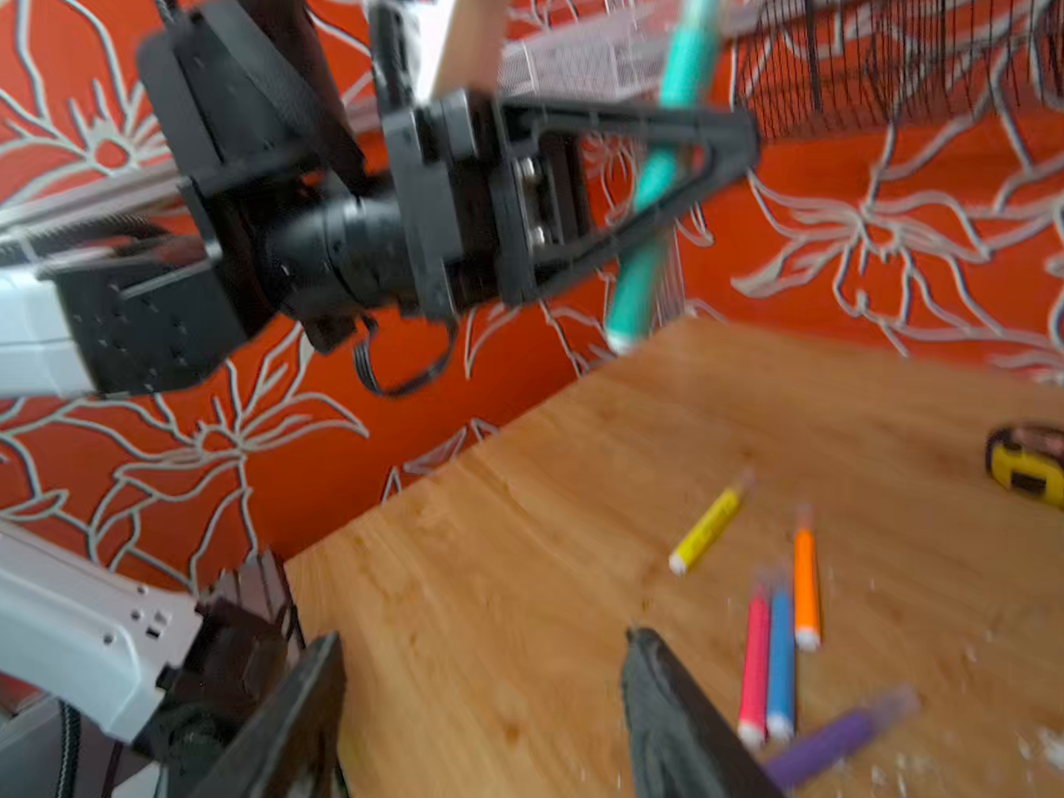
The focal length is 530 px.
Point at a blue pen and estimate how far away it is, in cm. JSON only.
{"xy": [784, 649], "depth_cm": 36.9}
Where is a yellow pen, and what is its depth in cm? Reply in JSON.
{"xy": [710, 526], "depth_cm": 48.1}
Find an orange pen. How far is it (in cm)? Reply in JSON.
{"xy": [805, 560], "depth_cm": 42.1}
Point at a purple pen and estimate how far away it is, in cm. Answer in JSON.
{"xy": [805, 760], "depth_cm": 31.3}
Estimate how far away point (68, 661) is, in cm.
30.0
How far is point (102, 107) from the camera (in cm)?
51.6
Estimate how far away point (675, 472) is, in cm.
57.1
